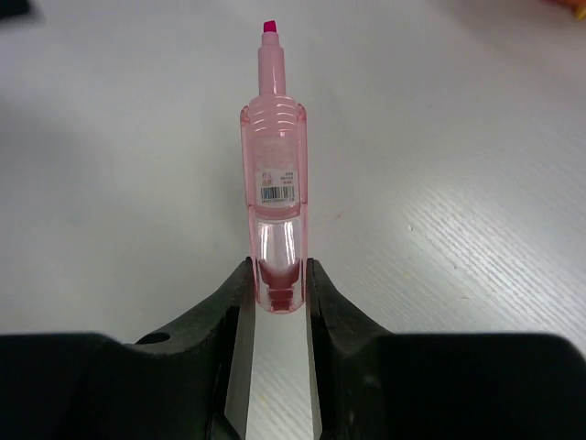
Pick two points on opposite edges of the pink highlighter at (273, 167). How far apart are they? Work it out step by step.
True size ≈ 2.7 cm
Edges: (244, 168), (307, 166)
Size in pixels = √((307 - 244)² + (168 - 166)²) = 63 px
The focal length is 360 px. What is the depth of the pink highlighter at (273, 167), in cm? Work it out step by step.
Distance from the camera = focal length × true size / size in pixels = 360 × 2.7 / 63 = 15.4 cm
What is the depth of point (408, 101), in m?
0.231
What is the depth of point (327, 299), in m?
0.100
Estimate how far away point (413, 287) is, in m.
0.217
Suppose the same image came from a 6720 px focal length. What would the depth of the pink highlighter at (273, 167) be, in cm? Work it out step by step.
Distance from the camera = focal length × true size / size in pixels = 6720 × 2.7 / 63 = 288.0 cm
